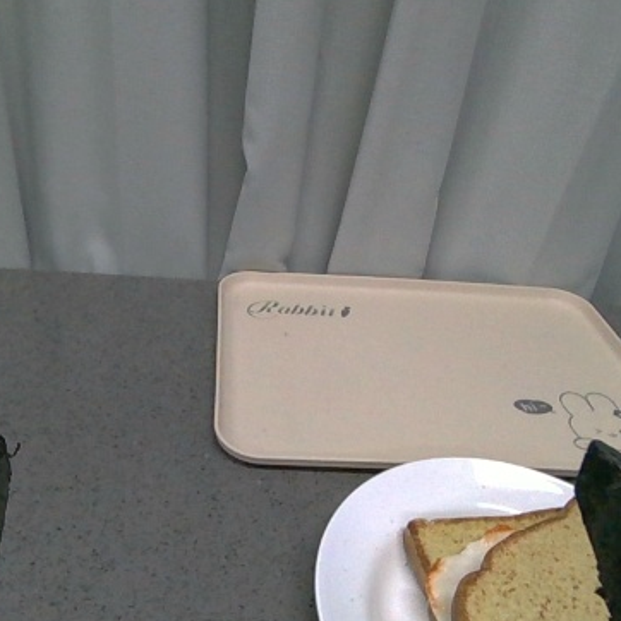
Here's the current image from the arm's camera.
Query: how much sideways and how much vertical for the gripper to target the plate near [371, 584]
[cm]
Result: 7.4 right, then 25.1 down
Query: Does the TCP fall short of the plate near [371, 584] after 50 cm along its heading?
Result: no
